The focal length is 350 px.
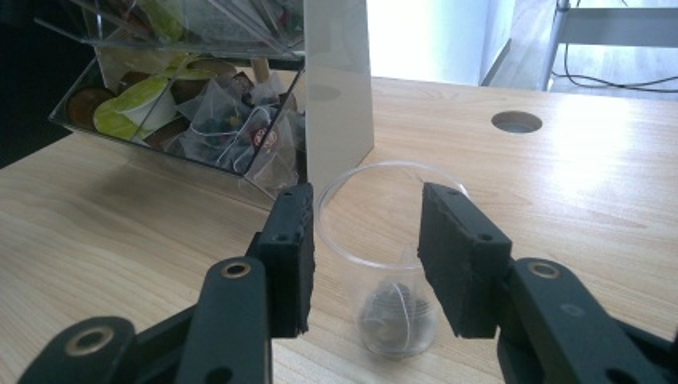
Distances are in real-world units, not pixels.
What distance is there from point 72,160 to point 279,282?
47.4 centimetres

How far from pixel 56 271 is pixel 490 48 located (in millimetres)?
1949

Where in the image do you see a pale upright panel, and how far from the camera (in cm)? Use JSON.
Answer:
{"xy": [336, 88], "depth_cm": 27.4}

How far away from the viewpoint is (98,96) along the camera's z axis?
13.49 inches

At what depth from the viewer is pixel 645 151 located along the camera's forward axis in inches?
12.23

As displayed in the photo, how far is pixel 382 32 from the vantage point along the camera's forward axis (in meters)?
1.747

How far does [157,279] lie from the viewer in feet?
0.854

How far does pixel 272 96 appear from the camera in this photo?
0.300 m

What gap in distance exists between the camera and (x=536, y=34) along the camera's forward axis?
7.702ft

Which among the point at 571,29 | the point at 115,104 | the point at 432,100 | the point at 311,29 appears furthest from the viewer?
the point at 571,29

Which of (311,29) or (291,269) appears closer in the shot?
(291,269)

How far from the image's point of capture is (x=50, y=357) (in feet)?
0.165

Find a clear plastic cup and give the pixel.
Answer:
(392,264)

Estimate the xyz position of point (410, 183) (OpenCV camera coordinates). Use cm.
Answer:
(3.9, -0.4, 18.8)

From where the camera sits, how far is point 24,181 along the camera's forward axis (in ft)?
1.313

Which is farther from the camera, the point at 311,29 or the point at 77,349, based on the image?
the point at 311,29

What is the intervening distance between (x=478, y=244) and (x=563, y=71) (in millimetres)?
2175

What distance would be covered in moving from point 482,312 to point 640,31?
1907 millimetres

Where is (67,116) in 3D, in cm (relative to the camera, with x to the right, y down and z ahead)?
(-26.3, -7.3, 33.6)

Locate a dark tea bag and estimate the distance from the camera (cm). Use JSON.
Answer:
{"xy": [392, 309], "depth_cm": 15.7}
